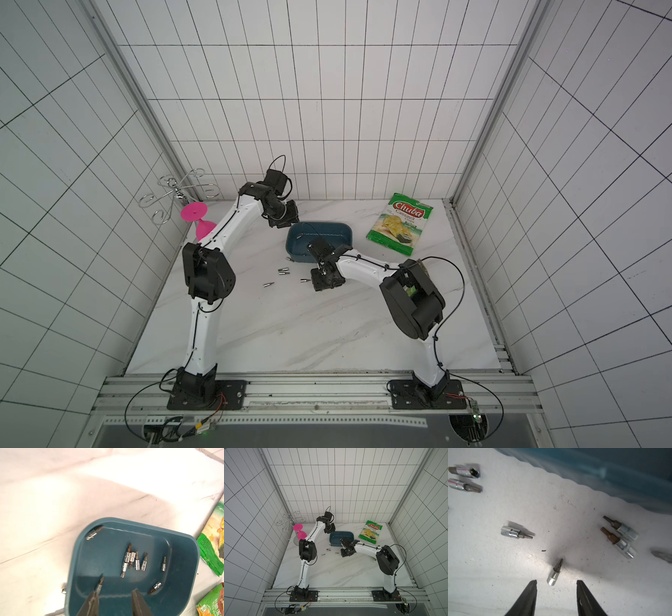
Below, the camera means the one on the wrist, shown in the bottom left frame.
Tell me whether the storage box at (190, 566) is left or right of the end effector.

right

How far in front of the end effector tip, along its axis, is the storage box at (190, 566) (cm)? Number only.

11.2

